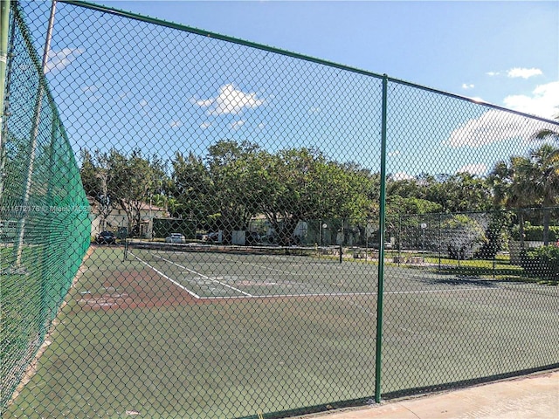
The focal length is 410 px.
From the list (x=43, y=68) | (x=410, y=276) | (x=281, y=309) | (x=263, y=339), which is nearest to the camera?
(x=43, y=68)

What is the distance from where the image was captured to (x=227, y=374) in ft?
15.8

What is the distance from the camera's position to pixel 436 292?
40.8 feet

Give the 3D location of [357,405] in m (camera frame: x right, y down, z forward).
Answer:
(0.73, 1.83, 3.88)

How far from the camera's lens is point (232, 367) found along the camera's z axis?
5.05 meters

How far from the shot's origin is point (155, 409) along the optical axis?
3.76m

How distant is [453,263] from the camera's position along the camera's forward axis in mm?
12203

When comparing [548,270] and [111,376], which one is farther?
[548,270]

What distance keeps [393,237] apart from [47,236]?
15.6 metres

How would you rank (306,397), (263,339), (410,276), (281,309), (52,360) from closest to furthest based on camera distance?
(306,397)
(52,360)
(263,339)
(281,309)
(410,276)

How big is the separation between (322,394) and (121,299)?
693 centimetres

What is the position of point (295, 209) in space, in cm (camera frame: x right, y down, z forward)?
(22, -1, 563)

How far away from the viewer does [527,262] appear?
7.31 metres

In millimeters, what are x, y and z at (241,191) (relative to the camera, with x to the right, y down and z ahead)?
(-365, -172, 3988)

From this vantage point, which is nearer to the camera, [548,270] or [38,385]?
[38,385]

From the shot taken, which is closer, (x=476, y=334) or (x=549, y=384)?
(x=549, y=384)

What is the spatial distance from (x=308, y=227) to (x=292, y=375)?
4.35 metres

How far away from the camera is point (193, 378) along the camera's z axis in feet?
15.2

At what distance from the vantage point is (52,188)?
14.7ft

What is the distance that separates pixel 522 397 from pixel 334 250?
38.4 feet

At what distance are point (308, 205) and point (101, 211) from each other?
307 centimetres

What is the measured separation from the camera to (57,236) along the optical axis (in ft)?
17.6

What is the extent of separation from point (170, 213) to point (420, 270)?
1432 centimetres
